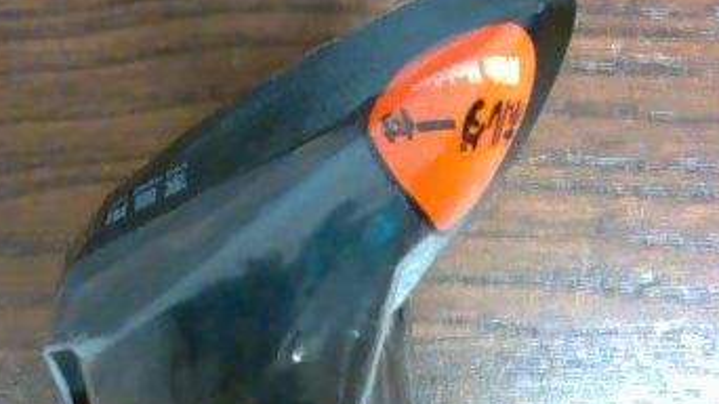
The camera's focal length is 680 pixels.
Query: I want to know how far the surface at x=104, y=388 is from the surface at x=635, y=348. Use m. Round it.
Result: Looks like 0.07 meters.
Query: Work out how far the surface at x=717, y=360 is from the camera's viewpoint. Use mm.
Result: Approximately 103 millimeters.
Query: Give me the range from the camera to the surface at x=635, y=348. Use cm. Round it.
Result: The surface at x=635, y=348 sits about 10 centimeters away.
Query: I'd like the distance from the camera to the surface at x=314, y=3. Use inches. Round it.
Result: I'd say 4 inches.
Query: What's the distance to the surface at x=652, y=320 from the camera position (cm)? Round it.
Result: Estimated at 10 centimeters.
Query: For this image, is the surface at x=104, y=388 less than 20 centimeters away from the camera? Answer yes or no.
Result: Yes.
